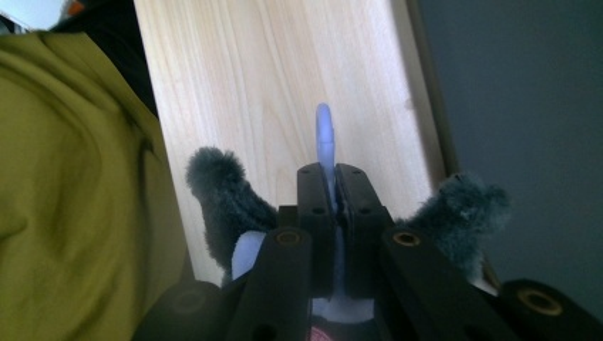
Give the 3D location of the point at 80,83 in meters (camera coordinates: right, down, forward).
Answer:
(-0.192, -0.076, 0.266)

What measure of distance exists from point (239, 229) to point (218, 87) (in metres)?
0.120

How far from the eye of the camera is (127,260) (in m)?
0.243

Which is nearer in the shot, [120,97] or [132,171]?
[132,171]

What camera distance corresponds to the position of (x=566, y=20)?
0.497 feet

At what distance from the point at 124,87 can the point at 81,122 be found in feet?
0.173

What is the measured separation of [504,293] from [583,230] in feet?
0.453

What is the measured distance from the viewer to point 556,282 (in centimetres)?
15.2

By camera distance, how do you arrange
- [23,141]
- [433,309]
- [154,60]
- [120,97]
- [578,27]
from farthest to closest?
[120,97]
[23,141]
[154,60]
[578,27]
[433,309]

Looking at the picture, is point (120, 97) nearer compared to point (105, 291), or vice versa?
point (105, 291)

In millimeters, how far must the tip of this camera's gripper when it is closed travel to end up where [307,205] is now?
30

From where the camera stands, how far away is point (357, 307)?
83mm

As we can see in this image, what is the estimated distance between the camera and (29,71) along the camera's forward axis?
253 mm

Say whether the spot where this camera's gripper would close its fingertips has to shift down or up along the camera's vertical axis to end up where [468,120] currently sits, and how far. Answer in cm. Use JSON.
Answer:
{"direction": "up", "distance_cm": 3.3}

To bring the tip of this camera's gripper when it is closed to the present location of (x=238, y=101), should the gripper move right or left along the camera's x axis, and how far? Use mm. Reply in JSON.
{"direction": "left", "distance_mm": 47}

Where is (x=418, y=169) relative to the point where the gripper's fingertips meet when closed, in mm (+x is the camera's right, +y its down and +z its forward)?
(55, -7, 55)

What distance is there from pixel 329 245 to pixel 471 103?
129 mm

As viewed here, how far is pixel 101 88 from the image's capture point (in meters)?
0.270

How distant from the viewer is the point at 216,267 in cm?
19.5

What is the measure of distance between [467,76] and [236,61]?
130 millimetres

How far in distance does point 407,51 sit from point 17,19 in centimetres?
112.5

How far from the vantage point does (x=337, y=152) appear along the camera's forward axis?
0.581 ft

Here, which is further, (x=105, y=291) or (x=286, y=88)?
(x=105, y=291)

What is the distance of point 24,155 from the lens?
23.3cm

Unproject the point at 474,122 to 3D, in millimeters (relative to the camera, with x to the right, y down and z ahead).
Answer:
(90, -25, 160)

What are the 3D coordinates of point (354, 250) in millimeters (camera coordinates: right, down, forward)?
(13, 20, 77)

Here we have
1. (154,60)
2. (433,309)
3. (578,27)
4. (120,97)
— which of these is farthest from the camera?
(120,97)
